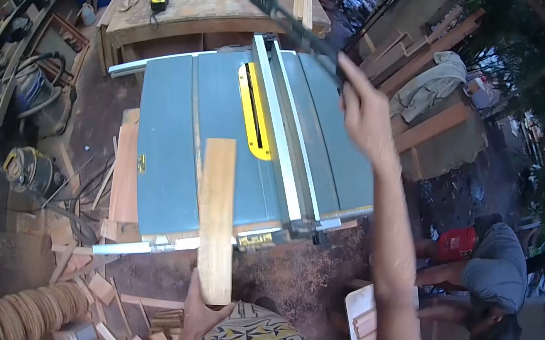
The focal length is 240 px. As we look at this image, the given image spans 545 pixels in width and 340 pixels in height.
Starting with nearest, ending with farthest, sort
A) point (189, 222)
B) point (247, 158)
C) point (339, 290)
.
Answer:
1. point (189, 222)
2. point (247, 158)
3. point (339, 290)

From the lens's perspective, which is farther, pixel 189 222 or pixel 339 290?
pixel 339 290

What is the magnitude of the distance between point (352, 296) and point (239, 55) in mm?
1125

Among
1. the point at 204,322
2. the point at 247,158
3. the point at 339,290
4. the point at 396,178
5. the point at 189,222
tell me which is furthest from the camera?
the point at 339,290

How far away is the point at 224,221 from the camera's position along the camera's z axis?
521mm

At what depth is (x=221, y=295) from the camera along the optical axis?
1.506 ft

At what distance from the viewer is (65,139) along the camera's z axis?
1.290 metres

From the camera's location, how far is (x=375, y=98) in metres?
0.293

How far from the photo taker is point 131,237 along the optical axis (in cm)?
72.6

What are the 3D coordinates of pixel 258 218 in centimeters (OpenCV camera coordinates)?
(-3.3, 11.8, 56.8)

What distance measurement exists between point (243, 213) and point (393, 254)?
358 millimetres

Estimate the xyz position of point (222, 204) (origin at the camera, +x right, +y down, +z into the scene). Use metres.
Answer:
(-0.114, 0.078, 0.531)

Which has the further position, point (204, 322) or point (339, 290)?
point (339, 290)

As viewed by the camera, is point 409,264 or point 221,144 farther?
point 221,144

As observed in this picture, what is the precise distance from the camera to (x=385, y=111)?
1.000 feet

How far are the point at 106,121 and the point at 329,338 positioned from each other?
215.8 cm

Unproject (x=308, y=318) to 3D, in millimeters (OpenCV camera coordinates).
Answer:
(238, 934, 1282)

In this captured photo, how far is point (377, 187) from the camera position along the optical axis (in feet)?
1.083

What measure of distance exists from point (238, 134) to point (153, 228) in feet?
1.066

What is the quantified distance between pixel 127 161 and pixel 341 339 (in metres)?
1.690

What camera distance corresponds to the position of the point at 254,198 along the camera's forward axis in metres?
0.579

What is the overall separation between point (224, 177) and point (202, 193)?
0.212 feet

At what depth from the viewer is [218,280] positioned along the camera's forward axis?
471 mm
